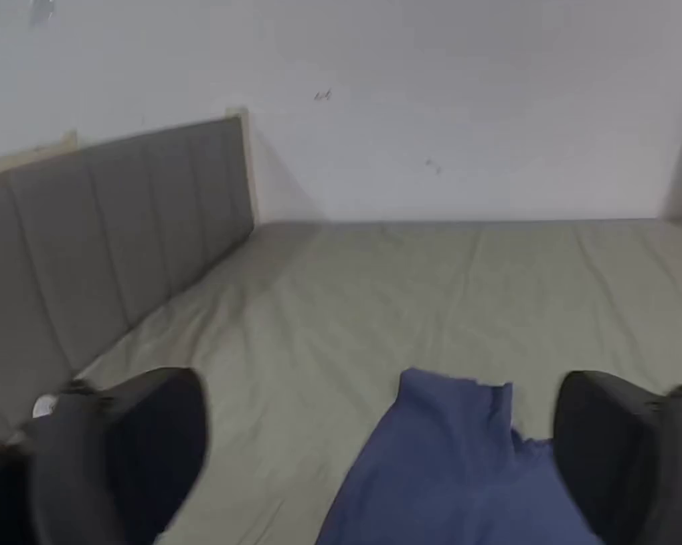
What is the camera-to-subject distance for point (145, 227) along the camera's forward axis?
2.386ft

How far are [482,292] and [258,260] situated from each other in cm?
55.8

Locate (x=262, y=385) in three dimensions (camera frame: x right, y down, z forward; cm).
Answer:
(-11.6, 16.8, 54.4)

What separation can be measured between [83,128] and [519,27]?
1.70 meters

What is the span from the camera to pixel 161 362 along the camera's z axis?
596 mm

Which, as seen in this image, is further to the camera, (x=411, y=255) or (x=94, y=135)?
(x=94, y=135)

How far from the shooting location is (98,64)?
1188 mm

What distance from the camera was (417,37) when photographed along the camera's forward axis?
0.92 metres

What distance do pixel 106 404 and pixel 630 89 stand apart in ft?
4.30

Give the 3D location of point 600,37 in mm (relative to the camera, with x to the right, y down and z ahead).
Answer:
(755, -659, 778)

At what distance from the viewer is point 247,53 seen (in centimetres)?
105.4

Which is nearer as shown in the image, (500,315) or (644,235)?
(500,315)

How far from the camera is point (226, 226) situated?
41.25 inches

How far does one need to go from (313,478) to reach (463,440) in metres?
0.18

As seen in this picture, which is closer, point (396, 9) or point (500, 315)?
point (500, 315)

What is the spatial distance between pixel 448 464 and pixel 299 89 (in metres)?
1.06

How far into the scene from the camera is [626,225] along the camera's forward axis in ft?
3.05

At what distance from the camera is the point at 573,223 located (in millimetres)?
993

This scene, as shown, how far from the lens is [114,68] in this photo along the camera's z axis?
1.18 metres

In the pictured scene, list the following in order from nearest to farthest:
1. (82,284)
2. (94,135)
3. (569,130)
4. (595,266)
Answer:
1. (82,284)
2. (595,266)
3. (569,130)
4. (94,135)

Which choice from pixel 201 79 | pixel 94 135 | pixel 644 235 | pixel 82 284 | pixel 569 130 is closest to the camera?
pixel 82 284

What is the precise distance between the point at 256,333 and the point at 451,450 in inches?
15.40

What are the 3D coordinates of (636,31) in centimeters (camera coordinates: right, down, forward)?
(88.1, -68.5, 73.0)
